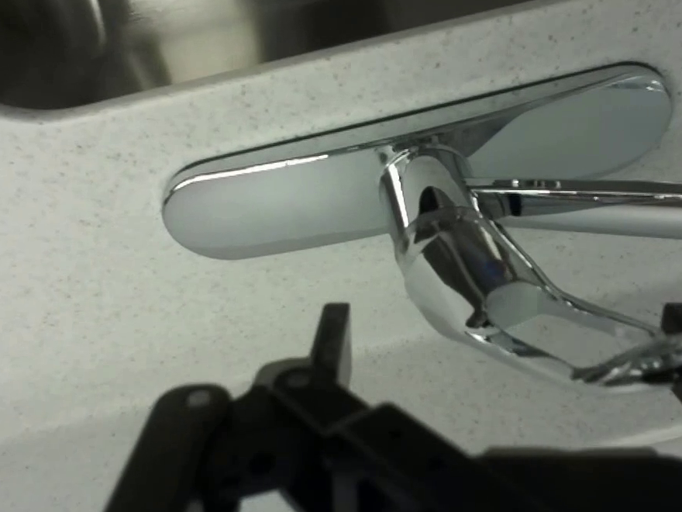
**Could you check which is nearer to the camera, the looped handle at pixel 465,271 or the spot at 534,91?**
the looped handle at pixel 465,271

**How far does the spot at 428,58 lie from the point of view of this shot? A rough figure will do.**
25 cm

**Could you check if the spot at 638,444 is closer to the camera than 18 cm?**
no

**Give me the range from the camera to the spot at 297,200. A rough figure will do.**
28 cm

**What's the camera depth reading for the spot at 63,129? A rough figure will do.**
26 cm

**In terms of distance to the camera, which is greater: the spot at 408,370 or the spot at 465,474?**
the spot at 408,370

